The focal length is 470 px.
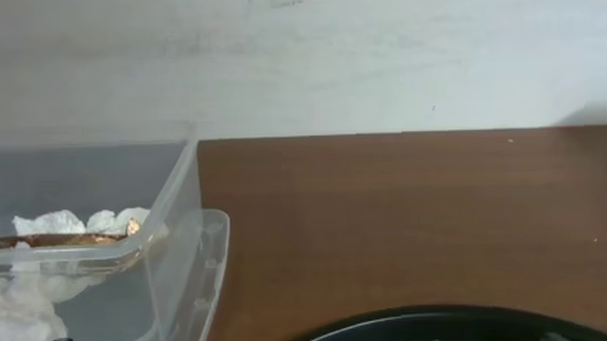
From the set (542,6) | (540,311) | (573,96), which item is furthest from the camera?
(573,96)

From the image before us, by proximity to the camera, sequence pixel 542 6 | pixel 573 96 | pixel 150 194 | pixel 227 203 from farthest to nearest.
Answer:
pixel 573 96 → pixel 542 6 → pixel 227 203 → pixel 150 194

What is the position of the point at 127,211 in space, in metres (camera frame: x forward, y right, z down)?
(0.406, -0.153, 0.036)

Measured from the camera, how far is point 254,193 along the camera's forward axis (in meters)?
0.504

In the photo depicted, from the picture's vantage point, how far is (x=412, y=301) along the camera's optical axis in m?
0.342

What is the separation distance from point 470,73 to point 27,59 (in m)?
0.560

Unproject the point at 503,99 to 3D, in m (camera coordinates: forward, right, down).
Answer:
(0.602, 0.260, -0.093)

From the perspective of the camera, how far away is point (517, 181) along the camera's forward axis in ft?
1.616

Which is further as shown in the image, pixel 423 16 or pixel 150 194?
pixel 423 16

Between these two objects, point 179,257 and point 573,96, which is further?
point 573,96

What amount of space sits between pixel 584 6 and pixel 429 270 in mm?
397

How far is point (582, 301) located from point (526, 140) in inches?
11.63

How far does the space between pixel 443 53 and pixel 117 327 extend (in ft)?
1.569

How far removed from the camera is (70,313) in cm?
27.4

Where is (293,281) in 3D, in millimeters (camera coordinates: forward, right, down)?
(370, -8, 90)

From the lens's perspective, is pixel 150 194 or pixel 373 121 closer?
pixel 150 194

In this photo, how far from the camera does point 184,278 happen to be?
341mm

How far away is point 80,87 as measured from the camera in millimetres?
614

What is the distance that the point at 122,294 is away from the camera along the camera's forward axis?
0.265 metres

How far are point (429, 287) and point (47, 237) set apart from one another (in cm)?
31.5

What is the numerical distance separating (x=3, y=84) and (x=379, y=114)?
493 mm

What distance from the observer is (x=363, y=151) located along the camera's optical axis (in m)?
0.582

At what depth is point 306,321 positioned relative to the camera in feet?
1.085
